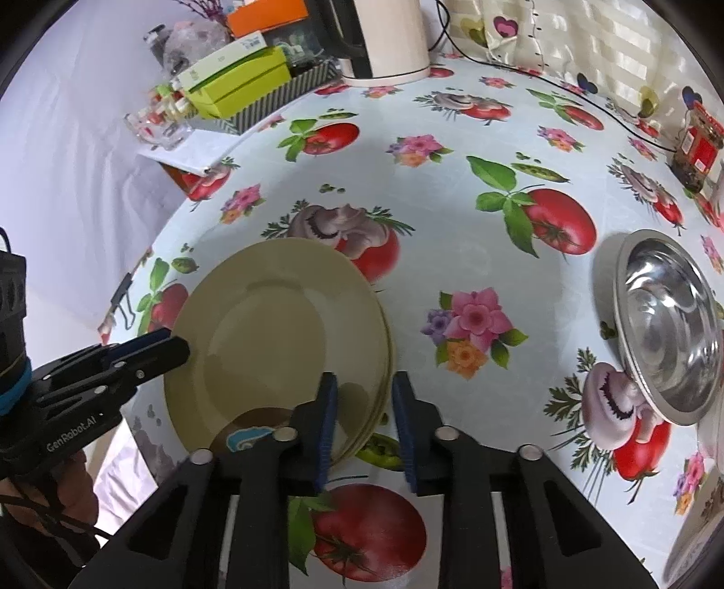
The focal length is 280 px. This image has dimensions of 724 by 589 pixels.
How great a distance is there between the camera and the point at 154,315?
22.5 centimetres

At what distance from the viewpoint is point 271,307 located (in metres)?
0.154

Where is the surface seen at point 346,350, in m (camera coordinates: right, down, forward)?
(-0.007, 0.020, 0.130)

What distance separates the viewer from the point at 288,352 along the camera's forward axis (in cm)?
14.3

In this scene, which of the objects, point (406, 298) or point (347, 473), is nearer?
point (347, 473)

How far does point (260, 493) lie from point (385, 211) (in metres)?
0.195

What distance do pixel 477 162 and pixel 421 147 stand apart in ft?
0.184

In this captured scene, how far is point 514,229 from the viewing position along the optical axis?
172 millimetres

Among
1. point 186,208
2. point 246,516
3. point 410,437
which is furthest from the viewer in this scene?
point 186,208

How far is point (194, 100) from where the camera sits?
36.9 centimetres

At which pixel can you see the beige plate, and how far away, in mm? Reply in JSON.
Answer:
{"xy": [290, 335], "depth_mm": 145}

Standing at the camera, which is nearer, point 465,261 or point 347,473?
point 347,473

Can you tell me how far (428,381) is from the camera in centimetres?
14.6

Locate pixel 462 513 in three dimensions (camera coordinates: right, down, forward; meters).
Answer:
(0.022, 0.044, 0.045)

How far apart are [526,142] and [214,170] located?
0.373m

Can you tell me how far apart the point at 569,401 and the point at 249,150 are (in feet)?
1.356

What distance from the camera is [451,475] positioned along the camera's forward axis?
2.37 inches

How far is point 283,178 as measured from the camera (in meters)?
0.253

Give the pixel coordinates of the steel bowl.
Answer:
(670, 331)
